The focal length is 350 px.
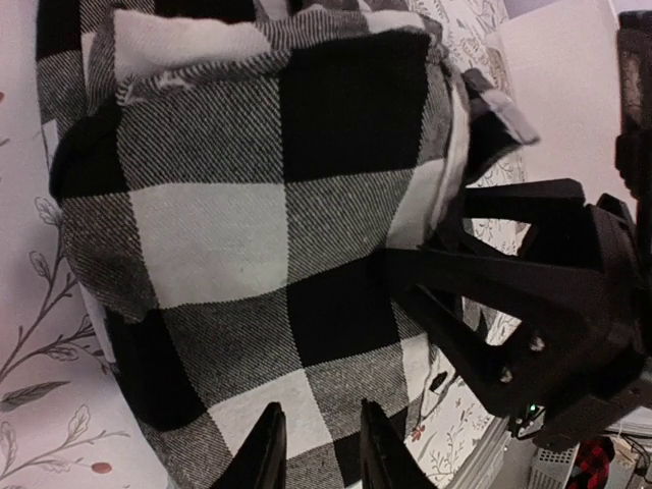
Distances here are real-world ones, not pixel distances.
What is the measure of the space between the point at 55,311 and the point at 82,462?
0.194 feet

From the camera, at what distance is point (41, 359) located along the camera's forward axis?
0.281 feet

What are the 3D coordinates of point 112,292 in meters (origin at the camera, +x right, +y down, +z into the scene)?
(-0.055, 0.014, 0.079)

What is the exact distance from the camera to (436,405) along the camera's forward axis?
253mm

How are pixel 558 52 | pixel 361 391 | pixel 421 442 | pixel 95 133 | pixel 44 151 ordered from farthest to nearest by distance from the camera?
pixel 558 52
pixel 421 442
pixel 361 391
pixel 44 151
pixel 95 133

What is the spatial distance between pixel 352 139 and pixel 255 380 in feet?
0.281

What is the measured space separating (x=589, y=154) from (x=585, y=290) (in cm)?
31.1

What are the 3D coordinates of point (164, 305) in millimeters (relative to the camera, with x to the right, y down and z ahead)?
(-45, 19, 91)

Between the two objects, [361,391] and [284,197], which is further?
[361,391]

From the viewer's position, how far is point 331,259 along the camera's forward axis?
0.376 feet

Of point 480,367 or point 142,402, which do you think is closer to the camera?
point 142,402

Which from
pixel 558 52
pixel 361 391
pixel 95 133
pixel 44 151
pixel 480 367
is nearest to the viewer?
pixel 95 133

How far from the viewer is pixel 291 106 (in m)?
0.081

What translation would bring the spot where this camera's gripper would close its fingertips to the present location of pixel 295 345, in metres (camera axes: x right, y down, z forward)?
(-0.010, -0.014, 0.027)

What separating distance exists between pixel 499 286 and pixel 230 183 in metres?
0.081

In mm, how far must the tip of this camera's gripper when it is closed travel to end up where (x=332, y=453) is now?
55

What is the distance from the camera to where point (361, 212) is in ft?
0.347

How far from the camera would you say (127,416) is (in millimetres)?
105

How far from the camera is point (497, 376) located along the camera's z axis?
0.109 metres

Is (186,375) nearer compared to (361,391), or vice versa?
(186,375)

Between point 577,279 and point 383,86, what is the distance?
0.080m

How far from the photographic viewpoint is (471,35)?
32.1 cm

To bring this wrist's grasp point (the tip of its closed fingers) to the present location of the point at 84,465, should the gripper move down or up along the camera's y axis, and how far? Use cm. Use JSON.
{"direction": "down", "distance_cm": 3.3}

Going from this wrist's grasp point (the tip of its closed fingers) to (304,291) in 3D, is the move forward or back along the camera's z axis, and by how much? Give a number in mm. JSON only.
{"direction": "forward", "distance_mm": 24}

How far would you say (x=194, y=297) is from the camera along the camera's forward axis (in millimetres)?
96

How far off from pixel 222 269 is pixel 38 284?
0.066 metres

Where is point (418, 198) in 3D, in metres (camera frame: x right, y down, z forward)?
(0.032, -0.014, 0.113)
